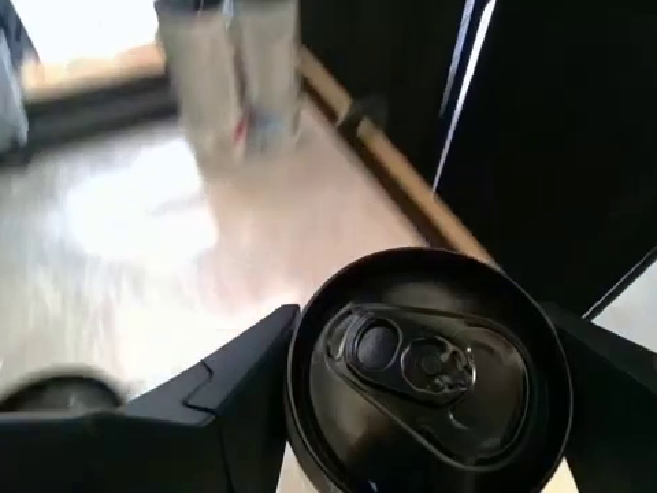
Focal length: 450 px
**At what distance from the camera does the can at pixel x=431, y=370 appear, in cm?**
8.9 centimeters

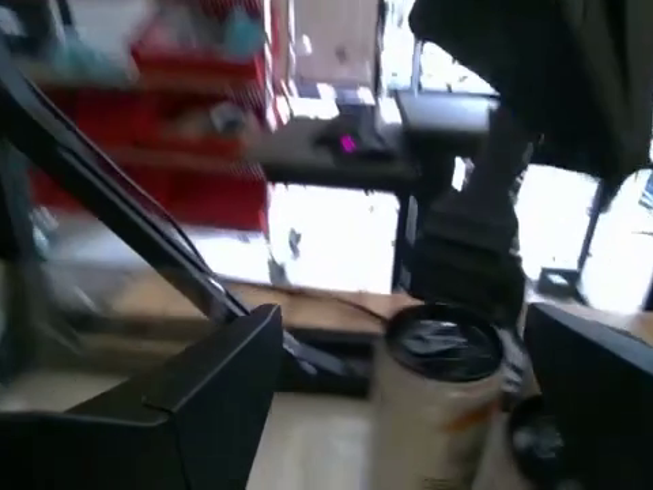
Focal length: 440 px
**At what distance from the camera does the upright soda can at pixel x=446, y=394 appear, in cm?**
16.9 centimeters

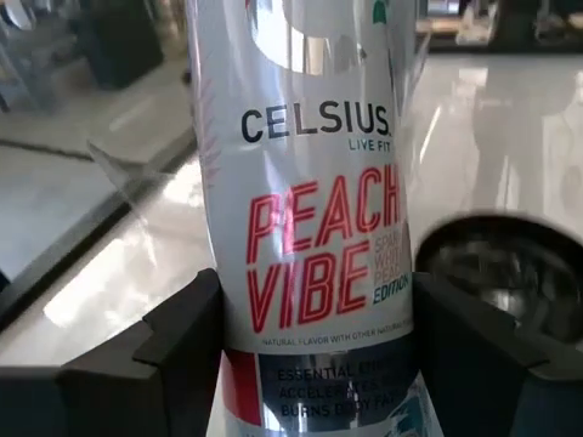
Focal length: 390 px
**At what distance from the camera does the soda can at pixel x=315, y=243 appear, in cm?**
8.1 centimeters

